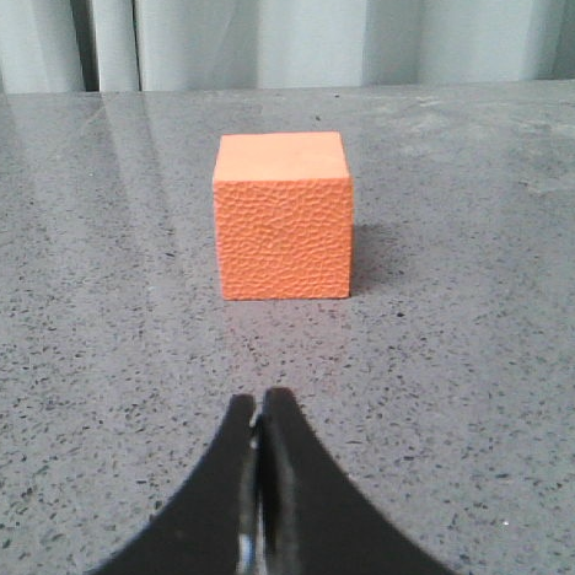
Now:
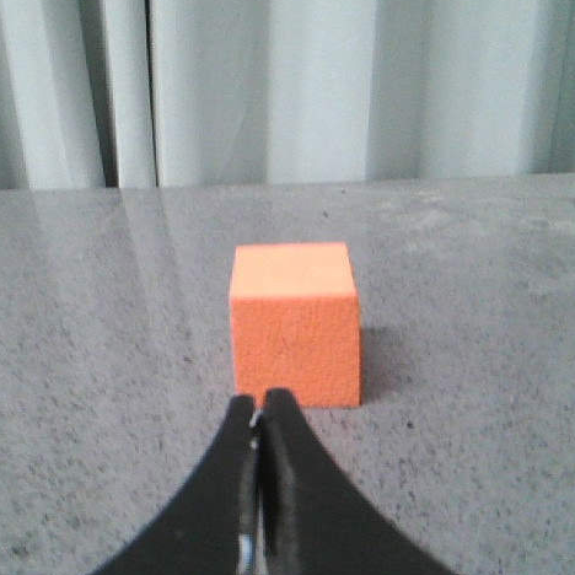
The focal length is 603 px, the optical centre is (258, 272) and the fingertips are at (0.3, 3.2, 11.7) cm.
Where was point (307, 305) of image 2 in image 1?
[297, 190]
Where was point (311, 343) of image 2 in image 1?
[300, 229]
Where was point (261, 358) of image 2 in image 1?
[246, 245]
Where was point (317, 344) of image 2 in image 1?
[306, 231]
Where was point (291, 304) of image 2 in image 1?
[280, 189]
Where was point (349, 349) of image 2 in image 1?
[340, 236]
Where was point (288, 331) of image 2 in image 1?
[275, 217]
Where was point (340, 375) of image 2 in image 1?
[330, 263]
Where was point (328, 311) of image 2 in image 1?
[319, 196]
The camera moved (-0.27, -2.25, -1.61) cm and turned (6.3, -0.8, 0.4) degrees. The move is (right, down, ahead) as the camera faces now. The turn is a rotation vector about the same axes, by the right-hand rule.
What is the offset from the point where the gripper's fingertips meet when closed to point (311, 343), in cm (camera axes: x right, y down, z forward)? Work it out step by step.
Match in image 1: (300, 229)
Lens distortion: small
With the camera's turn undone = (300, 229) rotated by (-6.3, 0.8, -0.4) degrees = (308, 295)
Parallax in y = 295 - 343 = -48 px
Pixels from centre = 295 - 272 = 23 px
Depth = (focal length × move down - pixels from centre × move ahead) / parallax = (603 × (-2.25) - 23 × (-1.61)) / (-48) = (-1356.75 - (-37.03)) / (-48) = -1319.72 / (-48) = 27.5 cm
Right of the camera = (x - centre x) × depth / focal length = (311 - 258) × 27.5 / 603 = 2.4 cm
Down from the camera = (y - centre y) × depth / focal length = (343 - 272) × 27.5 / 603 = 3.2 cm
From the fingertips = (right, down, depth) - fingertips = (2.4, 3.2, 27.5) - (0.3, 3.2, 11.7) = (2.1, 0.0, 15.8) cm
Between the fingers? no
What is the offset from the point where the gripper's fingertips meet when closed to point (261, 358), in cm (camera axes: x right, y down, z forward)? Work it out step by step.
Match in image 1: (246, 245)
Lens distortion: small
With the camera's turn undone = (246, 245) rotated by (-6.3, 0.8, -0.4) degrees = (254, 311)
Parallax in y = 311 - 358 = -47 px
Pixels from centre = 311 - 272 = 39 px
Depth = (focal length × move down - pixels from centre × move ahead) / parallax = (603 × (-2.25) - 39 × (-1.61)) / (-47) = (-1356.75 - (-62.79)) / (-47) = -1293.96 / (-47) = 27.5 cm
Right of the camera = (x - centre x) × depth / focal length = (261 - 258) × 27.5 / 603 = 0.1 cm
Down from the camera = (y - centre y) × depth / focal length = (358 - 272) × 27.5 / 603 = 3.9 cm
From the fingertips = (right, down, depth) - fingertips = (0.1, 3.9, 27.5) - (0.3, 3.2, 11.7) = (-0.2, 0.7, 15.8) cm
Between the fingers? no
